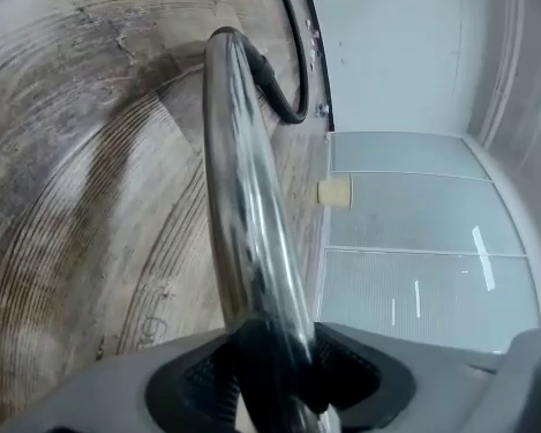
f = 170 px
(1) Give me the range from the camera to the point at x=195, y=127.
Solution: 20.1 centimeters.
(2) So how far away from us is the point at x=178, y=128 in this picture?
Solution: 17.6 centimeters.
(3) Of the two, the point at x=420, y=305 and the point at x=153, y=117, which is closest to the camera?
Solution: The point at x=153, y=117.
(4) The point at x=301, y=173 closer than the point at x=316, y=239? (yes/no)
Solution: Yes.
(5) does the camera sit more than 440 centimeters from the point at x=331, y=109
(yes/no)
Solution: No.
